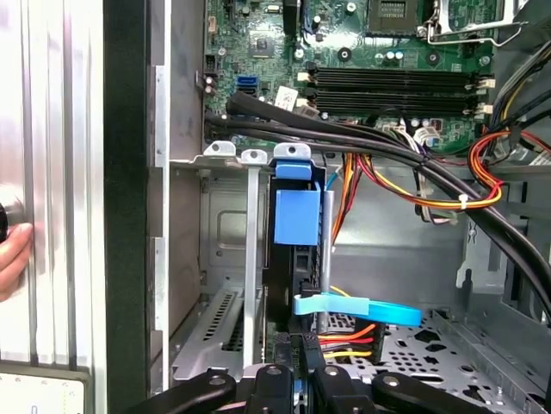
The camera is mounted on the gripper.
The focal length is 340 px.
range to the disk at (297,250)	7 inches
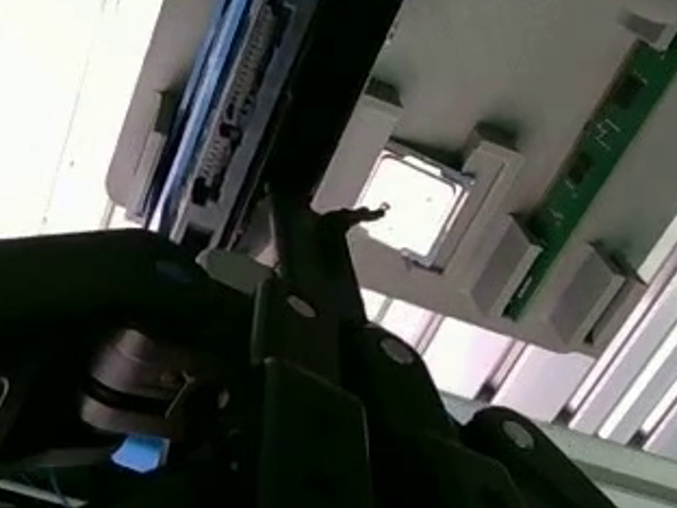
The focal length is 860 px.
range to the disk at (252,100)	6 inches
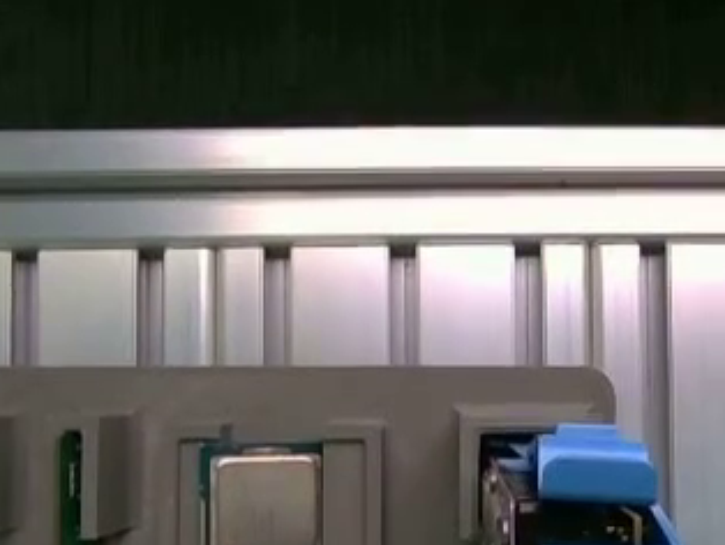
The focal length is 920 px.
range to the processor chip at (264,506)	11 inches
